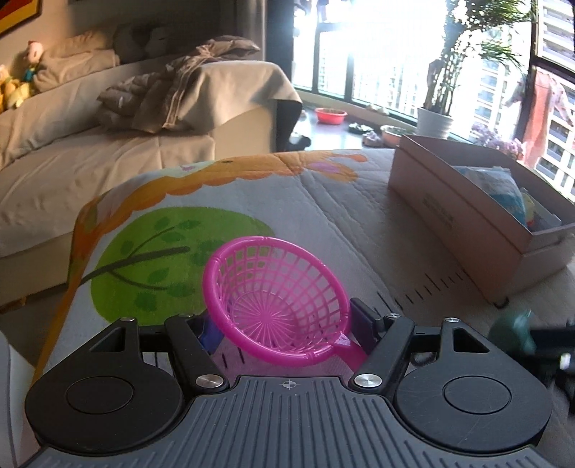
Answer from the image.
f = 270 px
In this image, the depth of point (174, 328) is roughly 9 cm.
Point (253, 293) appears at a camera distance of 14 cm.
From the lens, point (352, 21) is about 225 cm away.
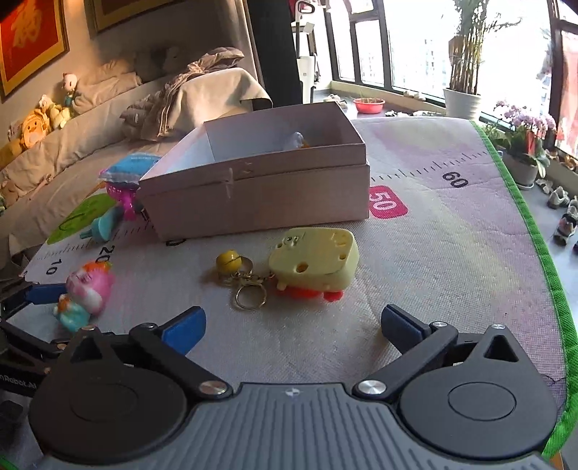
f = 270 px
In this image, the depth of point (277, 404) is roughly 5 cm.
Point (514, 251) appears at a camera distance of 16 cm.
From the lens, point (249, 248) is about 22 cm away.
